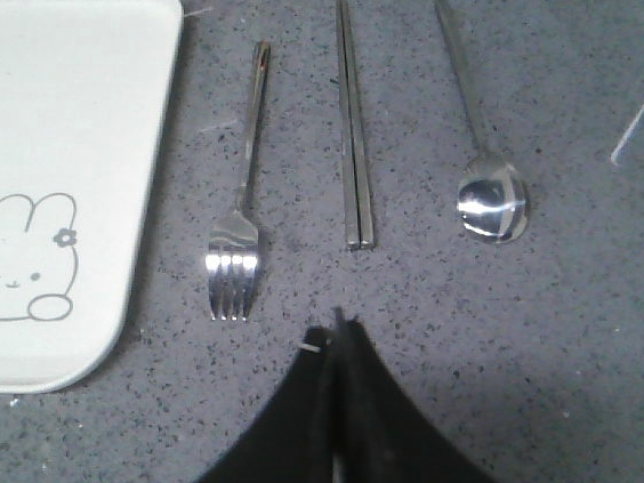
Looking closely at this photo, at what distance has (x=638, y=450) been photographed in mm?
240

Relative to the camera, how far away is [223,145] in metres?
0.318

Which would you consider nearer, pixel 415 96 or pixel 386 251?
pixel 386 251

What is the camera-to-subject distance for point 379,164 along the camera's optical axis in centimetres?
31.0

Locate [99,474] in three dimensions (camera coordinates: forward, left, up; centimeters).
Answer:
(23.9, 9.1, -9.6)

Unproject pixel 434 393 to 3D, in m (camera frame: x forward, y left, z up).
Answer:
(0.252, -0.050, -0.067)

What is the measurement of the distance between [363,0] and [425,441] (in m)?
0.356

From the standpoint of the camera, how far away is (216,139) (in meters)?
0.320

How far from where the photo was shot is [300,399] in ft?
0.280

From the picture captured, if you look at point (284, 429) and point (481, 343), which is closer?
point (284, 429)

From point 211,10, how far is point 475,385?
286 mm

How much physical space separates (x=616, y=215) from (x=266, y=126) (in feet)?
0.640

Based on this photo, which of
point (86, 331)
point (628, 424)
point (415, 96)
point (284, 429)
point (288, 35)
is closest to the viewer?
point (284, 429)

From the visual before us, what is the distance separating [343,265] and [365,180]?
0.053 meters

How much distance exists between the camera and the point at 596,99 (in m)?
0.330

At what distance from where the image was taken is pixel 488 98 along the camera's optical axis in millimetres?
332

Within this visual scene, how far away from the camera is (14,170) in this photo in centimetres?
30.9

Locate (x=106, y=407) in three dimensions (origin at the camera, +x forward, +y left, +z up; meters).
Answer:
(0.252, 0.094, -0.072)

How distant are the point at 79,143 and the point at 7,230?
61 millimetres

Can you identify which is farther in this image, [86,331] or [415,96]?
[415,96]

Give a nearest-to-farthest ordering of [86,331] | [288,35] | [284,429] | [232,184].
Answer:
[284,429] → [86,331] → [232,184] → [288,35]

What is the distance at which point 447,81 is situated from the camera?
1.113ft

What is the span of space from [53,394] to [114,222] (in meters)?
0.087
